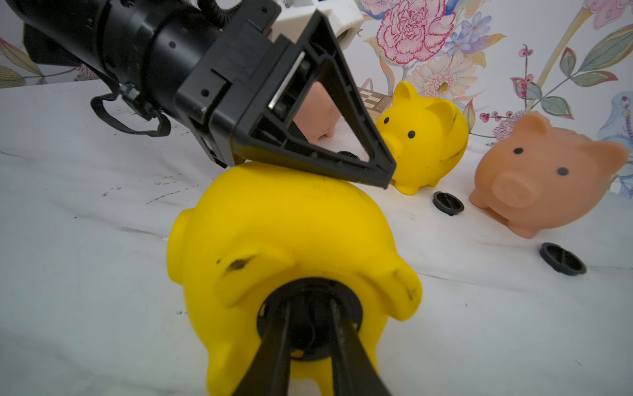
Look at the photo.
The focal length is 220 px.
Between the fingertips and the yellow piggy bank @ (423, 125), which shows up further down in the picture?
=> In the picture, the fingertips appear further down.
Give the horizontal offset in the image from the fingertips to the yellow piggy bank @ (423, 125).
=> Just about 12.0 centimeters to the right.
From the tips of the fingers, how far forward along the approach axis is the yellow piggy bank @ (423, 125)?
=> Roughly 17.8 centimeters ahead of the tips.
